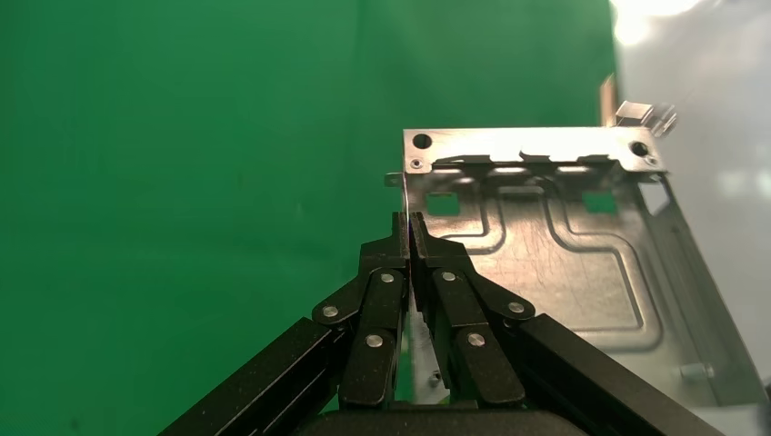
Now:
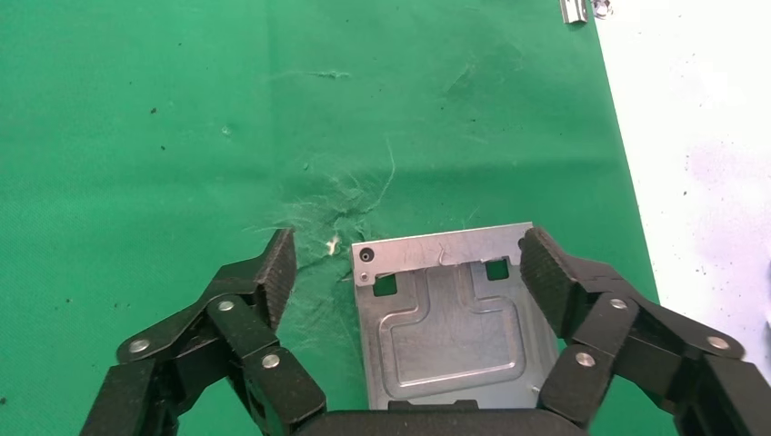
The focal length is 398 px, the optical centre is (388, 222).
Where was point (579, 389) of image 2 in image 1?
on the gripper
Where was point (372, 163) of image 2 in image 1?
hidden
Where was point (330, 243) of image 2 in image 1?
hidden
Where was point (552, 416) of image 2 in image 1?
on the gripper
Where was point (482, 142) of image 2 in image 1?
hidden
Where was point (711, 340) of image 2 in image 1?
on the gripper
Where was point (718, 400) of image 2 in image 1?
on the gripper
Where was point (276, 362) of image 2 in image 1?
on the gripper
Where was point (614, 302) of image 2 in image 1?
on the gripper
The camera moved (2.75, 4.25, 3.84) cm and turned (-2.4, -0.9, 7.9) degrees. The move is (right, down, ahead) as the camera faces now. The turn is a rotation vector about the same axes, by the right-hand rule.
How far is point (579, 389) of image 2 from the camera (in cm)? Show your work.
Same point in image 1: it moves with the camera, so can't triangulate
Depth ~ 7.4 cm
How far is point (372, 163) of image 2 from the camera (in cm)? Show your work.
Same point in image 1: hidden, so can't triangulate
Depth ~ 25.5 cm
